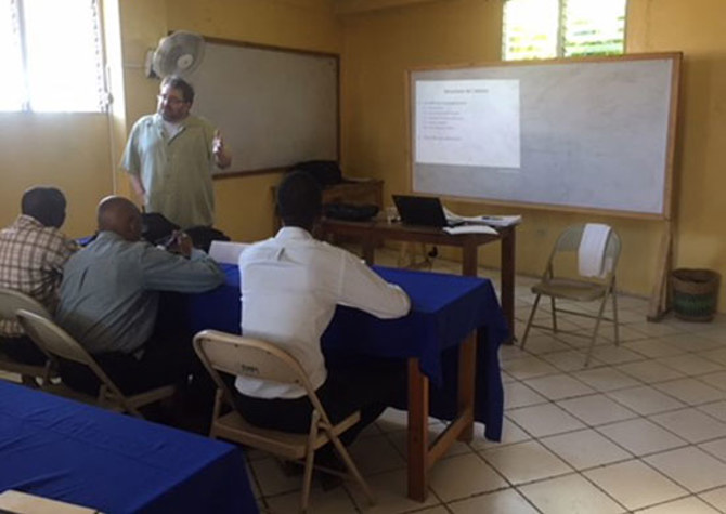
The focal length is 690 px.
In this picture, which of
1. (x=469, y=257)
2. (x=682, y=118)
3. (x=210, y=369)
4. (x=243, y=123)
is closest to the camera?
(x=210, y=369)

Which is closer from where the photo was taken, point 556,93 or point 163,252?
point 163,252

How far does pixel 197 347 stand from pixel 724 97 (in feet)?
13.0

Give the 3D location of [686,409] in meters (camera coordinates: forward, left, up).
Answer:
(3.27, -1.54, -0.73)

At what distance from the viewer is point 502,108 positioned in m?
5.04

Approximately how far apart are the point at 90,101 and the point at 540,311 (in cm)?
354

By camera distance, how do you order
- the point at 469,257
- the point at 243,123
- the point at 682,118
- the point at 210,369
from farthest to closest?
the point at 243,123 > the point at 682,118 > the point at 469,257 > the point at 210,369

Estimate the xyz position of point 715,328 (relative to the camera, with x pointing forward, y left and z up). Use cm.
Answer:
(448, -230, -47)

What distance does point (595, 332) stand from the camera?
3922mm

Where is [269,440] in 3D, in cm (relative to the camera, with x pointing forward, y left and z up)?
(216, 29, -58)

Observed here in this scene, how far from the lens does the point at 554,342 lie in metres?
4.21

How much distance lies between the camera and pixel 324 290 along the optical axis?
2.10 m

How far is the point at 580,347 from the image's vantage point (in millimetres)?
4113

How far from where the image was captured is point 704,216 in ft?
15.5

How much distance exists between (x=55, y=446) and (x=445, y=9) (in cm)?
546

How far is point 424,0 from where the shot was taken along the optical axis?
591cm

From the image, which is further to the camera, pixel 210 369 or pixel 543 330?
pixel 543 330

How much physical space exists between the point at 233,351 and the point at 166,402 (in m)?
0.96

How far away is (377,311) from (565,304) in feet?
10.3

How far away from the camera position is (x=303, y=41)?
6.45 m

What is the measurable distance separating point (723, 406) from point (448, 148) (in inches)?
110

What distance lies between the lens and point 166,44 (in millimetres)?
4359

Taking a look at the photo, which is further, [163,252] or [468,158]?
[468,158]
